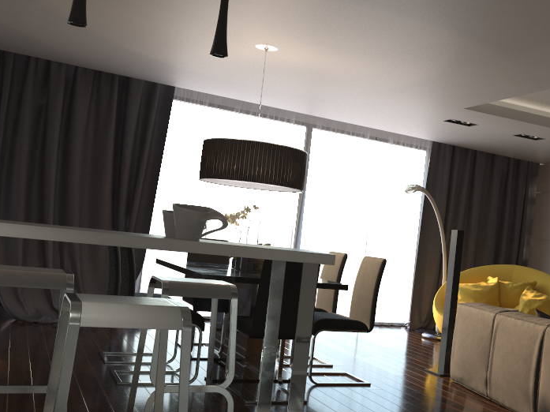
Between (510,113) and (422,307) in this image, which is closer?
(510,113)

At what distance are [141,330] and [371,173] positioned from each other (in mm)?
6017

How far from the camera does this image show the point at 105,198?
295 inches

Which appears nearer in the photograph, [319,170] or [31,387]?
[31,387]

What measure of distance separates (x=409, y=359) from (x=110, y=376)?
297cm

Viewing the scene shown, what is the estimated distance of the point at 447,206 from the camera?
9226mm

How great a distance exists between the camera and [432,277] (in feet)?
29.7

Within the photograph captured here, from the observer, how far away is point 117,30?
5605 millimetres

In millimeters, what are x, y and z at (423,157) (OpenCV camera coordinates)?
(2041, -673, 9422)

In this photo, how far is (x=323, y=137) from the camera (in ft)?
28.8

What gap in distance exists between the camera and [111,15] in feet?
17.1

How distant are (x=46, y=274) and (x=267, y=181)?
7.49 feet

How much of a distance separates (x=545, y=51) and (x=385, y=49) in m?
1.15

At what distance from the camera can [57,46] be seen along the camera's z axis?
6441 mm

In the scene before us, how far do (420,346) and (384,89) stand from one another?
2919mm

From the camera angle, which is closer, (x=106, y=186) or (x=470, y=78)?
(x=470, y=78)

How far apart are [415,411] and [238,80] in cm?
372

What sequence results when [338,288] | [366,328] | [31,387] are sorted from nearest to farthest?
[31,387] < [338,288] < [366,328]

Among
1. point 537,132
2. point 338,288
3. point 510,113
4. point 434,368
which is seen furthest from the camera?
point 537,132

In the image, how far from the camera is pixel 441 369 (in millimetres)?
5916

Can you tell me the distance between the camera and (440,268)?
9.17m

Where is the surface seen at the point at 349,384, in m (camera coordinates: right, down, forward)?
(0.55, 1.33, 5.12)

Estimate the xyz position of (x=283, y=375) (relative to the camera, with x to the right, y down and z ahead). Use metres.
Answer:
(0.07, 1.29, 5.31)
